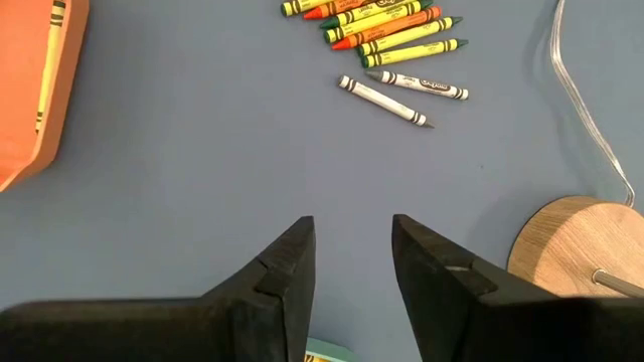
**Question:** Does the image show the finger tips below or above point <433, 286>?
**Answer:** above

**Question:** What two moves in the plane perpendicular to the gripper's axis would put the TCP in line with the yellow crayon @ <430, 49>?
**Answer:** 2.9 in to the right; 2.4 in up

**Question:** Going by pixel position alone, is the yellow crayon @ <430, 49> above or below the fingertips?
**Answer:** above

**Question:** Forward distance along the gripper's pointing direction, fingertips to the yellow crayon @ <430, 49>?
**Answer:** 7.2 in

